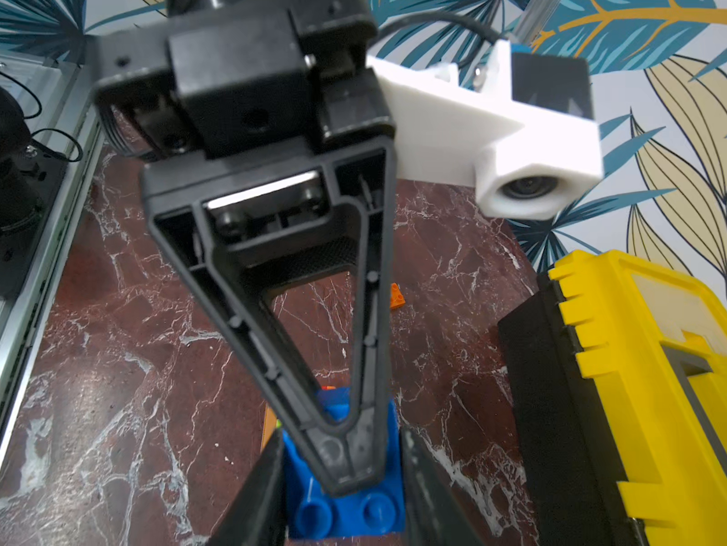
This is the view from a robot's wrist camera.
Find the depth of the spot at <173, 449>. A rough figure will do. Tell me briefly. The camera depth at the spot at <173, 449> is 27 centimeters.
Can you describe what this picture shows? A black robot gripper reaches down to a blue toy brick above a dark red marbled surface, with a yellow-and-black box to the right and leafy patterns behind.
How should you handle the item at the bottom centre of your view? Grip it gently but firmly by its sides, and avoid bumping the other gripper's fingers.
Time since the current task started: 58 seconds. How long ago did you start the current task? 58 seconds ago.
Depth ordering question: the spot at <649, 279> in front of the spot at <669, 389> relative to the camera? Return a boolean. false
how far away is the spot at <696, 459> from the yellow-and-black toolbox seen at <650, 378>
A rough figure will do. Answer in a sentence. From the yellow-and-black toolbox seen at <650, 378> to the spot at <696, 459> it is 6 centimeters.
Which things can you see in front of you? I can see a black gripper with a white camera mount, a blue plastic brick, a small orange brick, a yellow-and-black box and a leaf-patterned wall covering.
